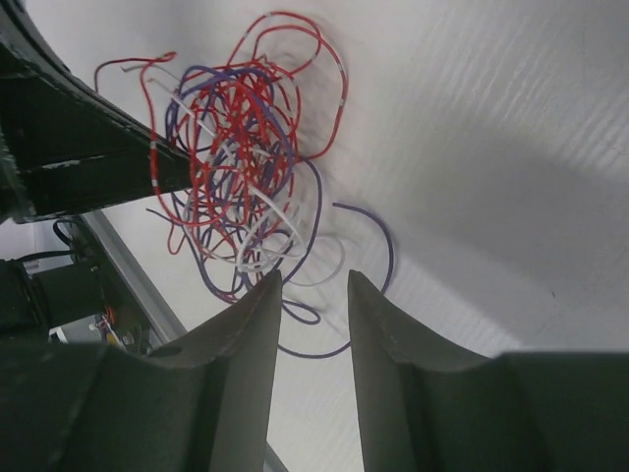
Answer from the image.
The surface at (534,436) lies at a distance from the surface at (231,51) of about 23 cm.
Along the camera's viewing axis, the surface at (231,51) is 22 cm out.
Between the surface at (601,126) and the surface at (308,157), the lens is nearest to the surface at (601,126).
The depth of the surface at (128,54) is 30 cm.
